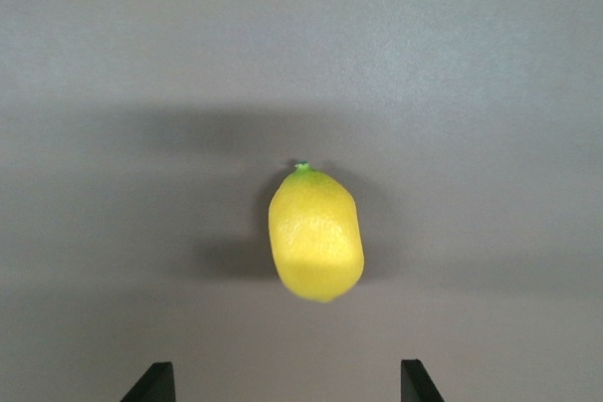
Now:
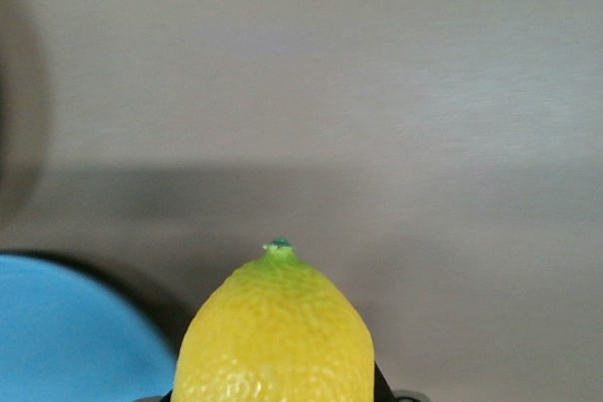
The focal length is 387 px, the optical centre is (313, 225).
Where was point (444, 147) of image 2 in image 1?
[26, 113]
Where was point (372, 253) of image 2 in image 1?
out of view
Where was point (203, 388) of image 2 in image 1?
moved
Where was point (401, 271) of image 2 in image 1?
[22, 206]
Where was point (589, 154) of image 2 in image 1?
[132, 121]
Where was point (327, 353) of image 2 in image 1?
moved
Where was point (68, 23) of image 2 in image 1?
out of view
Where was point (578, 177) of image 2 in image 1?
[129, 138]
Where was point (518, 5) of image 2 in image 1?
[50, 1]
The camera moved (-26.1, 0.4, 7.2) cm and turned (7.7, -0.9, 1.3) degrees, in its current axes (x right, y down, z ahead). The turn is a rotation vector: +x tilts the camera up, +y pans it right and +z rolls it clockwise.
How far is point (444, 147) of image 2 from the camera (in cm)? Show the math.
Same point in image 1: (26, 113)
Lens distortion: small
With the camera's turn undone = (26, 113) rotated by (-7.7, 0.9, -1.3) degrees = (41, 175)
Shift in x = 41 - 444 = -403 px
Pixels from centre = 41 - 313 = -272 px
Depth = (focal length × move right - pixels from centre × move ahead) / shift = (387 × (-26.1) - (-272) × 7.2) / (-403) = (-10100.7 - (-1958.4)) / (-403) = -8142.3 / (-403) = 20.2 cm
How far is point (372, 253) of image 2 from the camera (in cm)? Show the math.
Same point in image 1: out of view, so can't triangulate
Depth ≈ 21.3 cm
